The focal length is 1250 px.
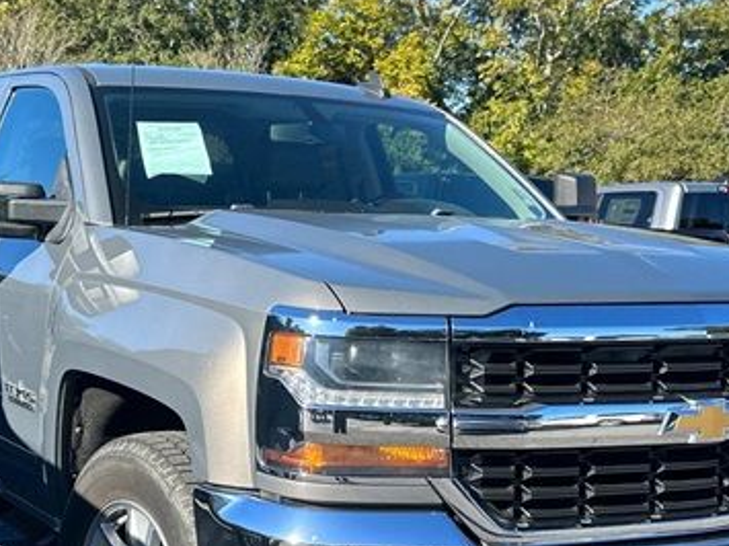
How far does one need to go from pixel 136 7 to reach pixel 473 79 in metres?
13.1

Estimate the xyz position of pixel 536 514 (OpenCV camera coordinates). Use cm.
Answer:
(42, 59, 302)

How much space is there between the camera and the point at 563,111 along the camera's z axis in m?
38.7

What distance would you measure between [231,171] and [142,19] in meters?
41.4

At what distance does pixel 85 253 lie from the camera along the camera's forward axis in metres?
3.96

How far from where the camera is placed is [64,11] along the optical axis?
45.7 m

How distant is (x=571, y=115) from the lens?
122 feet

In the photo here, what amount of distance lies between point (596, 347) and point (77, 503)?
166cm

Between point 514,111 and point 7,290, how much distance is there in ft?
133

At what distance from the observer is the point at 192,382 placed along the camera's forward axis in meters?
3.20

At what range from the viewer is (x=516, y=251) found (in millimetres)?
3546

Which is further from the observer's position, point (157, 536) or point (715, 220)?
point (715, 220)

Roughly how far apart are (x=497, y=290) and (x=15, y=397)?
2.01m

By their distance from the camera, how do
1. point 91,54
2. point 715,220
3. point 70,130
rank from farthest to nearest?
1. point 91,54
2. point 715,220
3. point 70,130

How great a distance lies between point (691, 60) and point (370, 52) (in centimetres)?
1327

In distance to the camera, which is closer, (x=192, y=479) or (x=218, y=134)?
(x=192, y=479)

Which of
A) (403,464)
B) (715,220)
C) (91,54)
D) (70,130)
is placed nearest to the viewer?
(403,464)

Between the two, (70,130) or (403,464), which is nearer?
(403,464)

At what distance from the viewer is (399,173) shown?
4.89 meters

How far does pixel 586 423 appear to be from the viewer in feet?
9.87

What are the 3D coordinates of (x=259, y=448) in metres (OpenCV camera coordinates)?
(-0.25, 0.42, 2.99)

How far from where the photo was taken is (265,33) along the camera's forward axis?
4548cm

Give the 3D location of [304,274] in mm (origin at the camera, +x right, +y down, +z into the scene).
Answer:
(-148, 3, 3126)
